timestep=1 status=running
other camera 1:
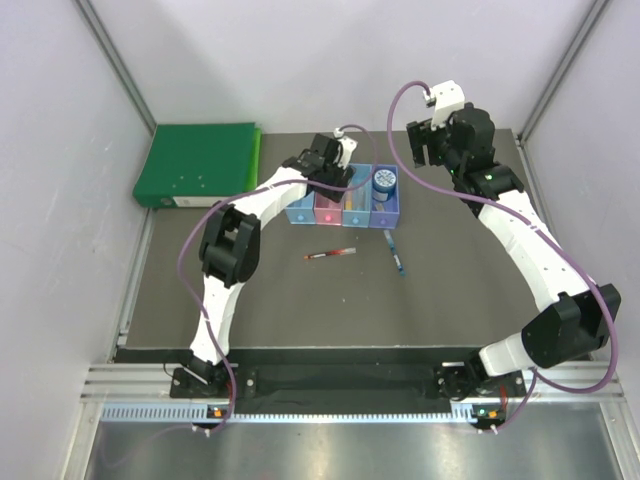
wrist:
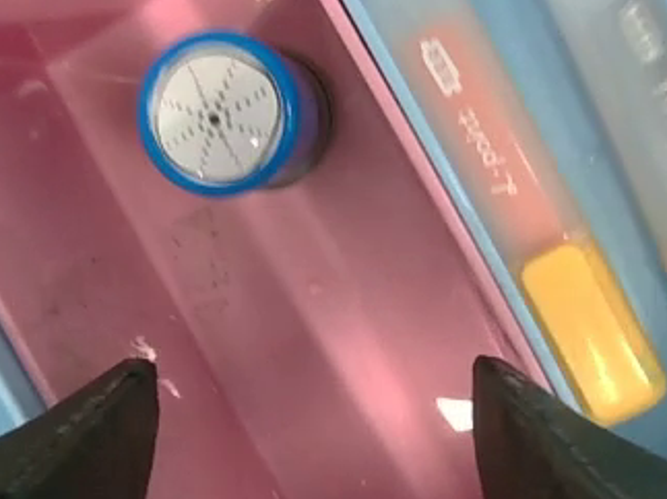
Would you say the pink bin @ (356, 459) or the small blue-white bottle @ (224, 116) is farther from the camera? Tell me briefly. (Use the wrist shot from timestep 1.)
The pink bin is the farther one.
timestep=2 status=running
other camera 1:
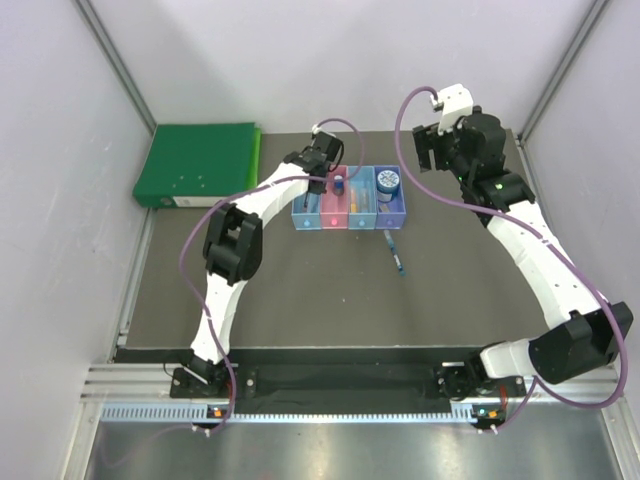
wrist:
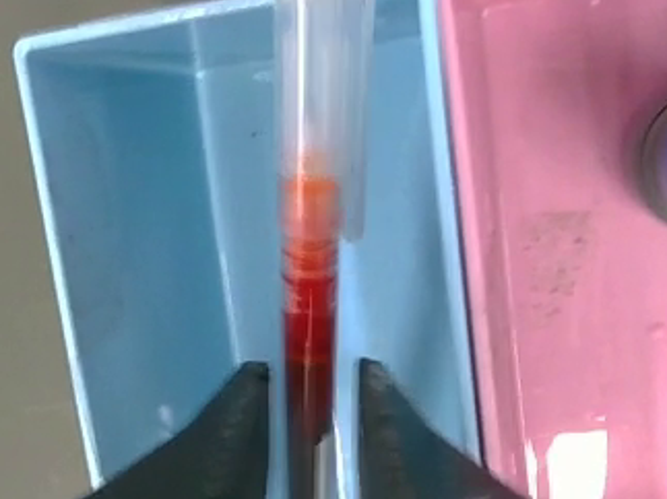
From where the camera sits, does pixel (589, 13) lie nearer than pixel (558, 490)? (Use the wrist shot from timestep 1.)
No.
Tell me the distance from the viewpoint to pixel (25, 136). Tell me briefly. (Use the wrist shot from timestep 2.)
The camera is 21.7 cm from pixel (25, 136).
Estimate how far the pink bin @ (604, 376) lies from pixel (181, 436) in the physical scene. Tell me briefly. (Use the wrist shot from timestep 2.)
It's about 12.3 cm.
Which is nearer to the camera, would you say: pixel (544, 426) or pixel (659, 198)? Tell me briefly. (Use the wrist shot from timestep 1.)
That would be pixel (544, 426).
